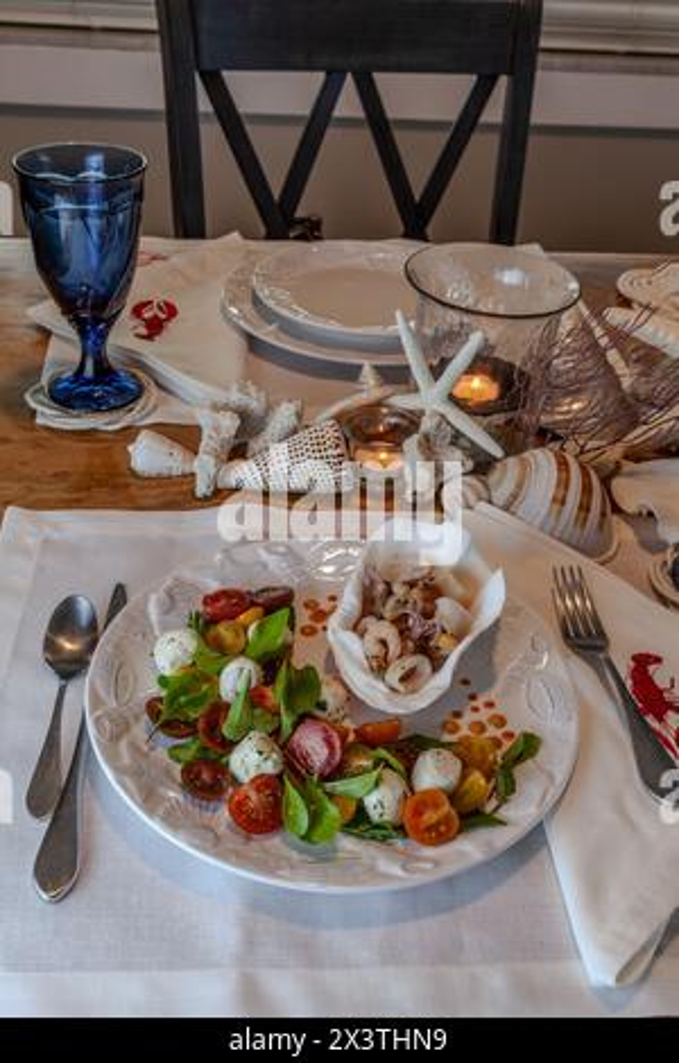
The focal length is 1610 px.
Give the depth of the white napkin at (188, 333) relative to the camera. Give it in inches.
roughly 48.6 in
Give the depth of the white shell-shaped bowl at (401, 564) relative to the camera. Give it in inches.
roughly 37.0 in
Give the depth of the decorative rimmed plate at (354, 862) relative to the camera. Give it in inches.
roughly 31.2 in
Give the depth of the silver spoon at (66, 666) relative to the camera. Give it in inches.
roughly 35.6 in
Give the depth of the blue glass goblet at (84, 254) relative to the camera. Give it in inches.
roughly 43.4 in
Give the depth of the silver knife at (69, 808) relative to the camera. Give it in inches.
roughly 32.6 in
